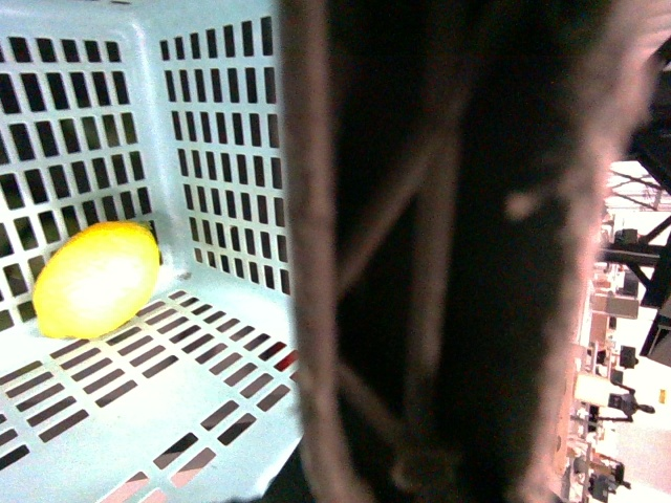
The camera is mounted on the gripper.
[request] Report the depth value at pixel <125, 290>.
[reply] 11.0 inches
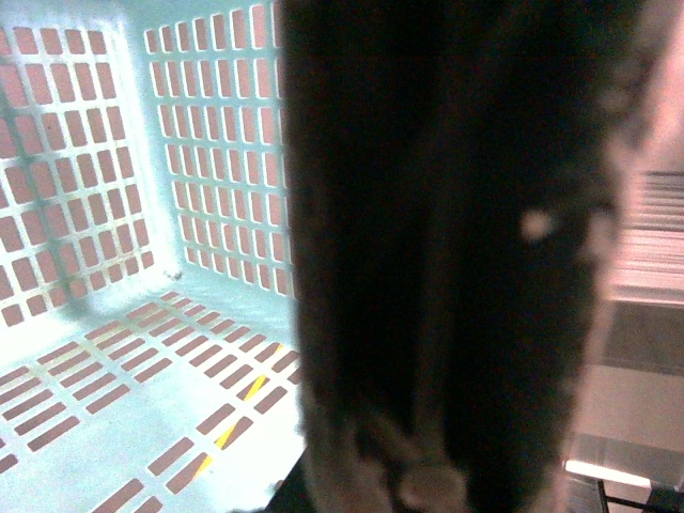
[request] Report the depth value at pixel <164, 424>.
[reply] 9.3 inches
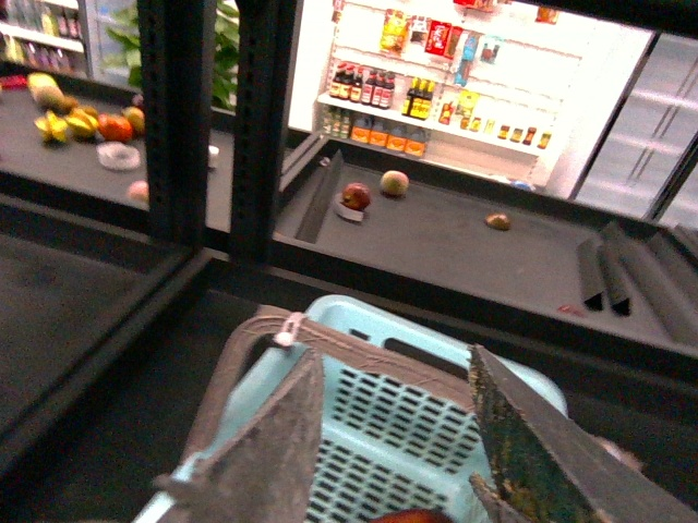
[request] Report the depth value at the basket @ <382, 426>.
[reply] 21.5 inches
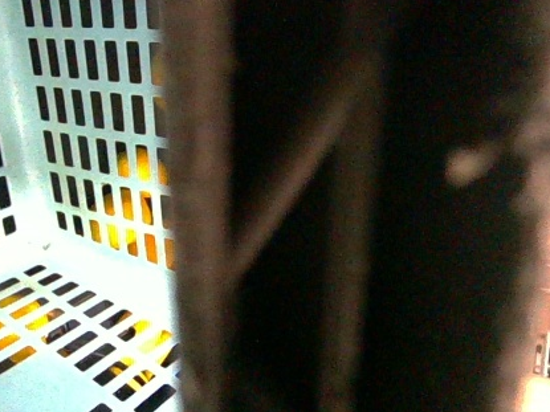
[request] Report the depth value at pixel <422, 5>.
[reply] 3.1 inches
